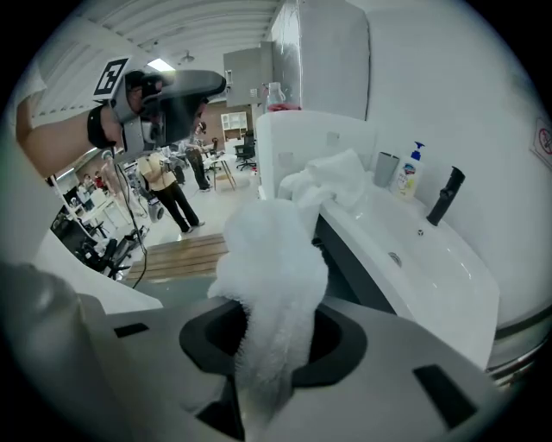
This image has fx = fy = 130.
Question: The point at (383, 250) or the point at (284, 128), which one's closer?
Answer: the point at (383, 250)

Question: How far back is the point at (278, 151) relative to the point at (347, 169), as seen by the camera? (Unit: cm)
Answer: approximately 13.2 centimeters

Question: Of the two, the point at (200, 205) and the point at (372, 126), which one is farther back?
Answer: the point at (200, 205)

Question: Could you estimate how far the point at (285, 143) is from the camera? (Unit: cm)
Answer: approximately 43.0 centimeters

Question: What's the 3D distance the point at (200, 205) to the point at (383, 250)? (Unit: cm)
Answer: approximately 263.5 centimeters

Question: The point at (278, 151) from the point at (347, 169), distance? (Unit: cm)
Answer: approximately 25.7 centimeters

